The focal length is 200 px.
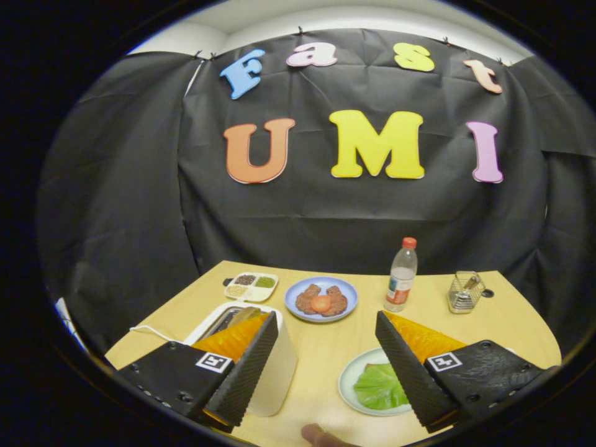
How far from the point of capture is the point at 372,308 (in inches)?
18.45

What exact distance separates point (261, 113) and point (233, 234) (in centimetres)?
62.8

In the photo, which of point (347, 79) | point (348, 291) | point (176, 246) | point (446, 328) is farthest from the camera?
point (176, 246)

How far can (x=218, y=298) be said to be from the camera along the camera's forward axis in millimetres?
543

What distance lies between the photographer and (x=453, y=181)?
0.587 meters

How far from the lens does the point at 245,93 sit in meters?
0.717

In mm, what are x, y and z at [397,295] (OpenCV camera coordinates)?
(235, 203, 416)

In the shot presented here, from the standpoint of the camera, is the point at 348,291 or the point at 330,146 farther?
the point at 330,146

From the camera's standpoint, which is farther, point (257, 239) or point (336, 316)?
point (257, 239)

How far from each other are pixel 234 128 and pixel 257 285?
2.426 ft

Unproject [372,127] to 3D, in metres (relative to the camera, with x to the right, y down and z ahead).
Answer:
(0.263, -0.424, 0.640)

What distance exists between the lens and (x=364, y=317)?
17.22 inches

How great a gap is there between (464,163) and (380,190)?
15.31 inches

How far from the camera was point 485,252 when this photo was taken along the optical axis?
1.939 ft

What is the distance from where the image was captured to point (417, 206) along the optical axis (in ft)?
2.191

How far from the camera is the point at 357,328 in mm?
398

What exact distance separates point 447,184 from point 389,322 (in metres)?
0.751

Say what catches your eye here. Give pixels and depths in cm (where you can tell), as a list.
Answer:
- bottle (401, 275): 40.2 cm
- bread slice (243, 316)
- soft leafy greens (378, 386)
- toaster (266, 372)
- pale round tray (350, 372): 25.0 cm
- blue plate (321, 287): 57.7 cm
